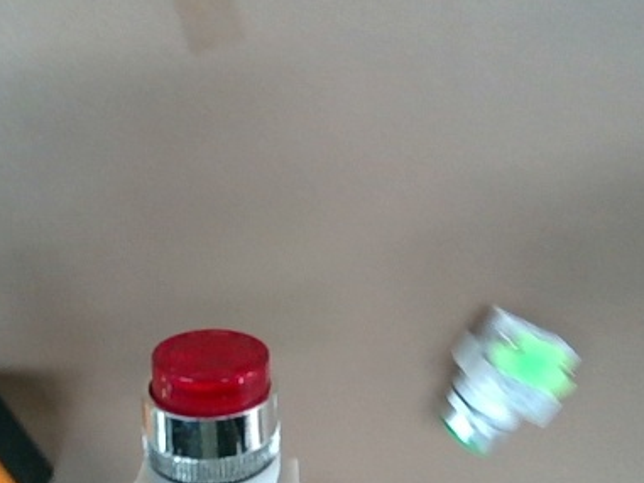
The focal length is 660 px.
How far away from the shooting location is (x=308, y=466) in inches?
13.30

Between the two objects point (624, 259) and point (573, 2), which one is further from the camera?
point (624, 259)

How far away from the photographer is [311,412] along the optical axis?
1.071 ft

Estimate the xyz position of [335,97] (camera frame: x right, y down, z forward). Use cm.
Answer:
(0.5, -5.9, 27.5)

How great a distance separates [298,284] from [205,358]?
177mm

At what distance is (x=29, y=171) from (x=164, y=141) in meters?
0.06

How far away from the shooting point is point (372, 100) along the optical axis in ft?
0.91

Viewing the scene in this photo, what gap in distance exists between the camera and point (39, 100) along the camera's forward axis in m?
0.27

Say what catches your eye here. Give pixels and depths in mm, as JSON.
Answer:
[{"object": "red button", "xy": [210, 451], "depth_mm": 119}]

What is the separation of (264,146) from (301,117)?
2.0 centimetres

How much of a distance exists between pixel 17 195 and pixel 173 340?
188mm

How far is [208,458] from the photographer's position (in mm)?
119

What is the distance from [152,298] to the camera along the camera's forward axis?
0.30m

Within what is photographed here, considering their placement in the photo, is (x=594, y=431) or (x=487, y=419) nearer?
(x=487, y=419)

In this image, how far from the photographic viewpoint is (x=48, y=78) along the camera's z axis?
0.27 metres

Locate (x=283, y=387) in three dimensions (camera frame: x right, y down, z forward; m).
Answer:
(-0.020, 0.073, 0.321)

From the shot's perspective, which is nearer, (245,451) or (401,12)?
(245,451)

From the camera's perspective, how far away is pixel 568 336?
0.32 meters
